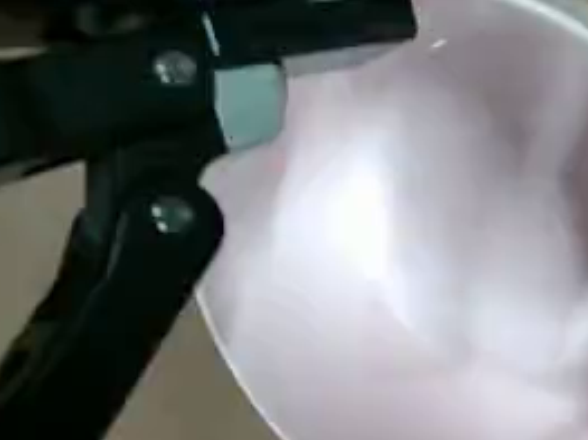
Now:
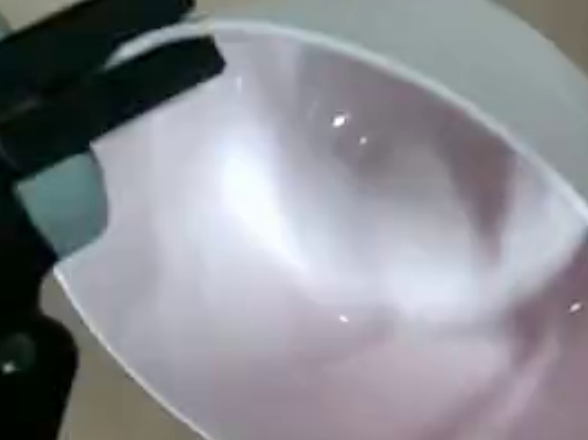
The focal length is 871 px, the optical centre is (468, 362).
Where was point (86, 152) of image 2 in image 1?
[276, 65]
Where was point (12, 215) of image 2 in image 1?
[205, 92]
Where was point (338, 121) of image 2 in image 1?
[468, 148]
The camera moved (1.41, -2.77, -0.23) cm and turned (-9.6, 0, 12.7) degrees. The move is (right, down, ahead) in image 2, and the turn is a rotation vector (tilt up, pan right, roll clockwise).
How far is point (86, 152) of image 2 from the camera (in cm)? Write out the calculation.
Match in image 1: (276, 65)
Lens distortion: small
With the camera's turn undone = (276, 65) rotated by (9.6, 0, -12.7) degrees = (181, -53)
Parallax in y = -53 - 152 = -205 px
Pixels from centre = -53 - 362 = -415 px
Depth = (focal length * move down - pixels from centre * move ahead) / parallax = (871 * (-2.77) - (-415) * (-0.23)) / (-205) = (-2412.67 - 95.45) / (-205) = -2508.12 / (-205) = 12.2 cm
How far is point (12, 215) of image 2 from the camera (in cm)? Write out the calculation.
Match in image 1: (205, 92)
Lens distortion: small
With the camera's turn undone = (205, 92) rotated by (9.6, 0, -12.7) degrees = (115, -6)
Parallax in y = -6 - 215 = -221 px
Pixels from centre = -6 - 362 = -368 px
Depth = (focal length * move down - pixels from centre * move ahead) / parallax = (871 * (-2.77) - (-368) * (-0.23)) / (-221) = (-2412.67 - 84.64) / (-221) = -2497.31 / (-221) = 11.3 cm
